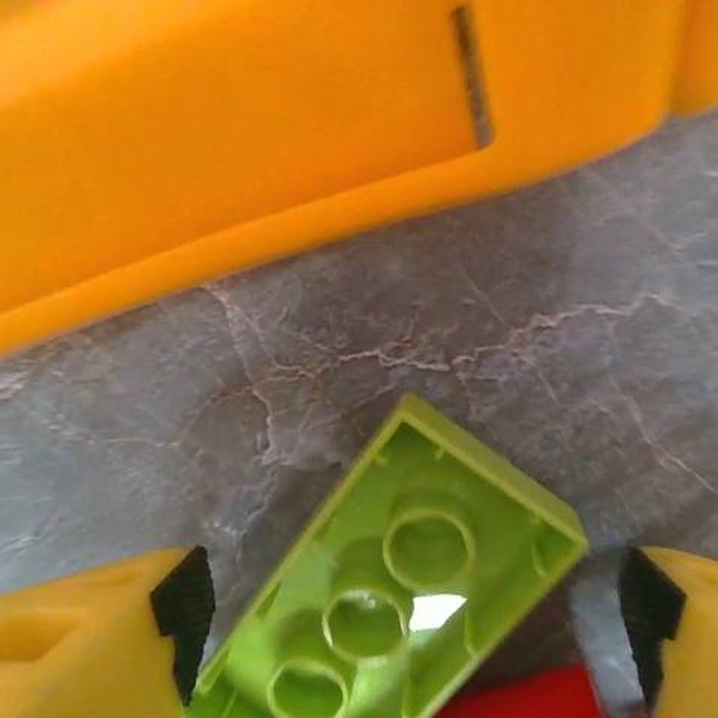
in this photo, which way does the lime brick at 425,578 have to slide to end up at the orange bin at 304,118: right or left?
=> Left
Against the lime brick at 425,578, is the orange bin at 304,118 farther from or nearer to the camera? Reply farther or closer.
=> Closer
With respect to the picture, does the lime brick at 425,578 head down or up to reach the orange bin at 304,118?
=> Up
